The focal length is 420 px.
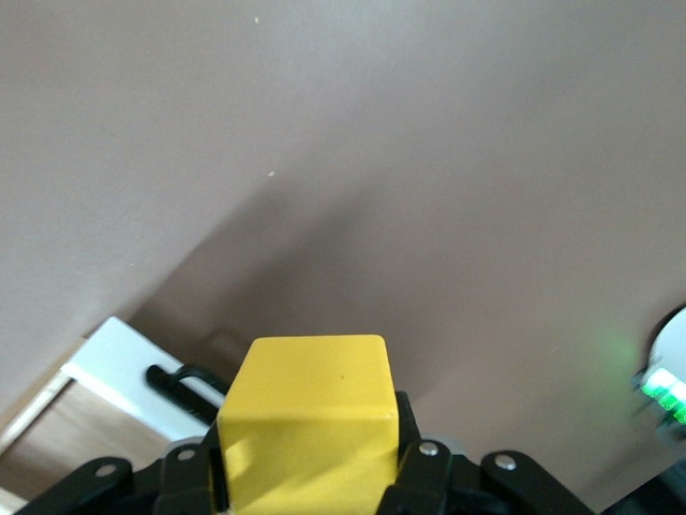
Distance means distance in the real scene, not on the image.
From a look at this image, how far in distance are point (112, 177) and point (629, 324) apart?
2.197 ft

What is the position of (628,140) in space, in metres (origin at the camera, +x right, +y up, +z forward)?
(0.324, 0.136, 0.470)

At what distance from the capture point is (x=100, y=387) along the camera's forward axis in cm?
32.2

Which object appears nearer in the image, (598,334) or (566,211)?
(566,211)

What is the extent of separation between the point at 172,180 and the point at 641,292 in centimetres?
59.9

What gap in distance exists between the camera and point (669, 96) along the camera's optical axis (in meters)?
0.456

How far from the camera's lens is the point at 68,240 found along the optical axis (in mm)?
465

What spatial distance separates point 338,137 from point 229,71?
0.128 m

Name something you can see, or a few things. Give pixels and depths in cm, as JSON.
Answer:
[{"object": "yellow block", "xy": [311, 418], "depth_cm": 11.4}]

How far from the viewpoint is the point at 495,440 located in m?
0.608

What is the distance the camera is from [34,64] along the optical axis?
1.332 ft

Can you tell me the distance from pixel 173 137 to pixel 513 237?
0.405 meters

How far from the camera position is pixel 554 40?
1.407 feet

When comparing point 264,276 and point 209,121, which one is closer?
point 209,121

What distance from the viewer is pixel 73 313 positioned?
0.495m

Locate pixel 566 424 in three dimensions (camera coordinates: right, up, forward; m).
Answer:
(0.326, -0.244, 0.607)

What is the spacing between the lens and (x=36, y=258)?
18.46 inches
